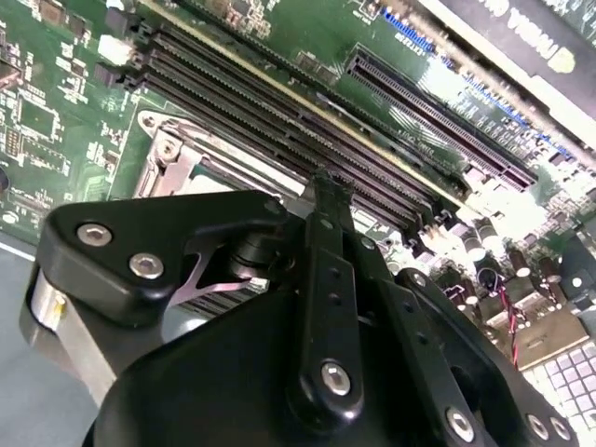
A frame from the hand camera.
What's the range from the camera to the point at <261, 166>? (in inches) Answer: 6.4 inches
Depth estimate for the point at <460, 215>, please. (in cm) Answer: 15.6 centimetres
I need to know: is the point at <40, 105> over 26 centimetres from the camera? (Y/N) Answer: N
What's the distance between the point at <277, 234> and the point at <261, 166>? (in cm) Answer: 6.2 centimetres
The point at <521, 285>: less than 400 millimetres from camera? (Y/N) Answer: Y
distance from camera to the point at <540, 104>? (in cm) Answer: 7.2 centimetres
